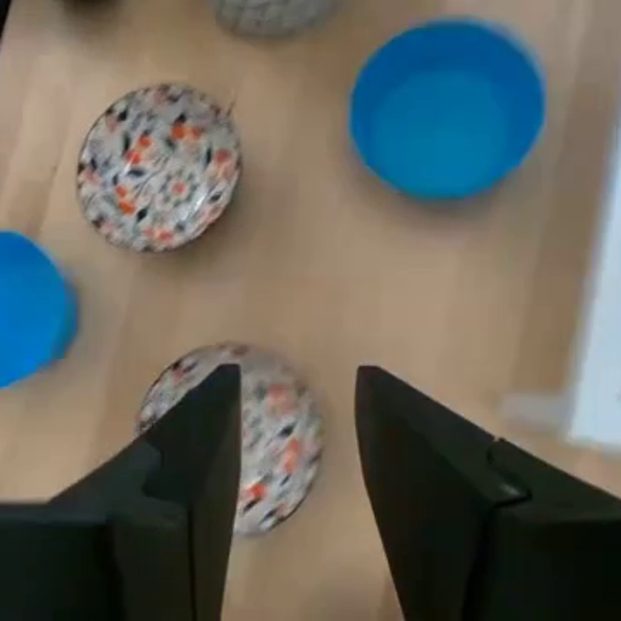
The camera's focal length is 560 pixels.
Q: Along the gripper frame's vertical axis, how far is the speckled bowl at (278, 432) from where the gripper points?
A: 5.8 in down
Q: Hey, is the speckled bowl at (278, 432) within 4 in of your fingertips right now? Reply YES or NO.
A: NO
